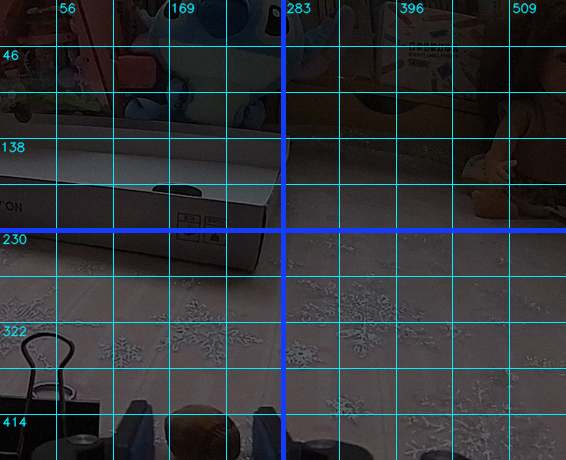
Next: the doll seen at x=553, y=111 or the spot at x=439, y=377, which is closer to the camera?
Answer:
the spot at x=439, y=377
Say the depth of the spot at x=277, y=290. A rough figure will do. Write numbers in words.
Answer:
twenty-seven centimetres
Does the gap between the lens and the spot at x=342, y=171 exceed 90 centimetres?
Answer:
nope
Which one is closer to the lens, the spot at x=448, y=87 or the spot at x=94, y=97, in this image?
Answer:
the spot at x=94, y=97
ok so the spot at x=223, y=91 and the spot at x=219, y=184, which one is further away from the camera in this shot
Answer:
the spot at x=223, y=91
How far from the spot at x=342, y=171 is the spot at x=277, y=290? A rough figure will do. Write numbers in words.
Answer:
twenty-seven centimetres
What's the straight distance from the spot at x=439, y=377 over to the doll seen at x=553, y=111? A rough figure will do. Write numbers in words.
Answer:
thirty-eight centimetres
